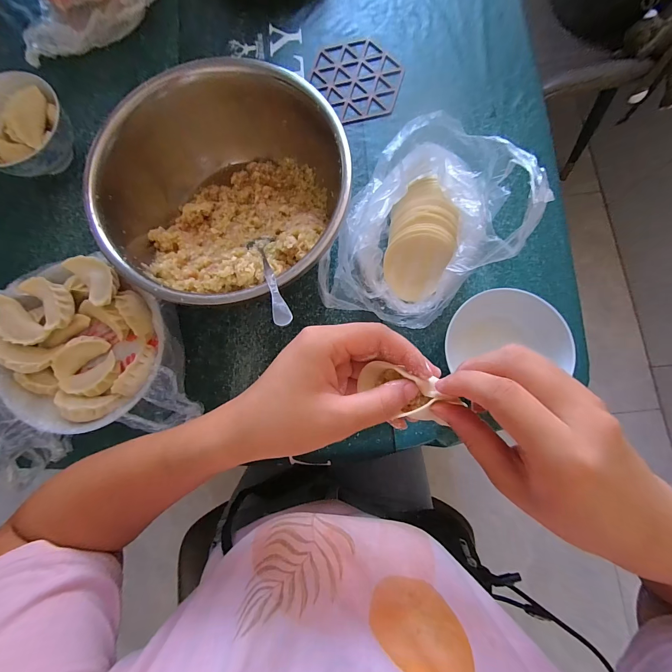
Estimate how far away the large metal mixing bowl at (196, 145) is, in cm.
35.5
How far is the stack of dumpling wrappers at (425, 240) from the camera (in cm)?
37.3
